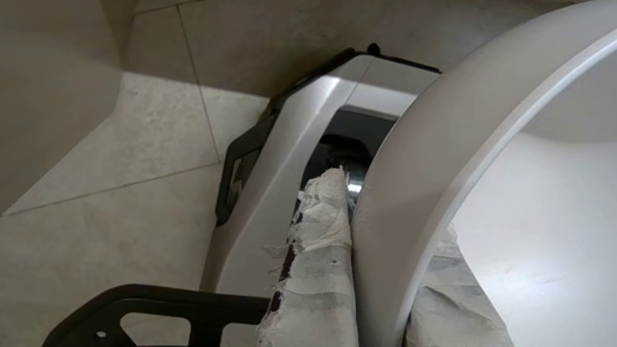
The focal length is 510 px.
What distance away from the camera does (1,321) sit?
1.167 meters

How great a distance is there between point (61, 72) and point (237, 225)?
17.52 inches

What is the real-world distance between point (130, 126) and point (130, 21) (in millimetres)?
208

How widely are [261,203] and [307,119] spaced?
17.3 cm

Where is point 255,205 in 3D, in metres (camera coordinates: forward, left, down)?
(0.939, 0.098, 0.060)

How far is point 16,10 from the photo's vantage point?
1.356 ft

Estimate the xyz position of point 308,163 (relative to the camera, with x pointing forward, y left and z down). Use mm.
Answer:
(924, 0, -16)

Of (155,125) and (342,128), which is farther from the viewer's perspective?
(155,125)

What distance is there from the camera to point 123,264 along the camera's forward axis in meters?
1.175

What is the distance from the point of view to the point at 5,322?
3.840 ft

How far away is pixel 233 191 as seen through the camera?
0.975 meters

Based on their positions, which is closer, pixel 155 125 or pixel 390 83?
pixel 390 83

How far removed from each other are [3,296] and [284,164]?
0.747 metres

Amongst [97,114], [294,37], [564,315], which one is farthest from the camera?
[294,37]

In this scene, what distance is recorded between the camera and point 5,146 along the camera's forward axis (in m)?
0.446

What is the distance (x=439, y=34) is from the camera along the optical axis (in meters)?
1.151

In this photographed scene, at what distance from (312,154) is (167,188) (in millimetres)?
391

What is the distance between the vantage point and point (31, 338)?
1.187m

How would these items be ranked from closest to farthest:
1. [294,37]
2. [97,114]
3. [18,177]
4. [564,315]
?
[564,315] < [18,177] < [97,114] < [294,37]

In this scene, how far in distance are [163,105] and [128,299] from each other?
873 mm

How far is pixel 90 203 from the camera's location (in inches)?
44.21

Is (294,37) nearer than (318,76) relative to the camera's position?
No

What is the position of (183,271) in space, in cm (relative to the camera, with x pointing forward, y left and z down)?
(120.3, 29.6, 23.3)
